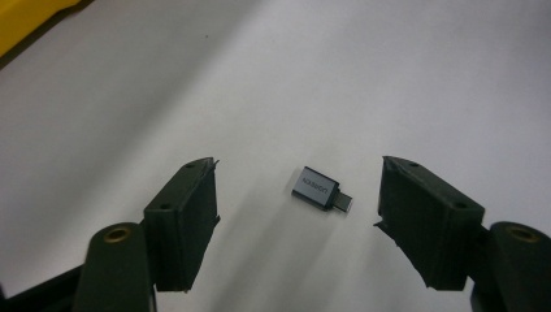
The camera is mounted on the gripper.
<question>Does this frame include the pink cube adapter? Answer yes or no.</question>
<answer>No</answer>
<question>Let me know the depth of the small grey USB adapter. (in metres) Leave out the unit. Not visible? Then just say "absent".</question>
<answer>0.13</answer>
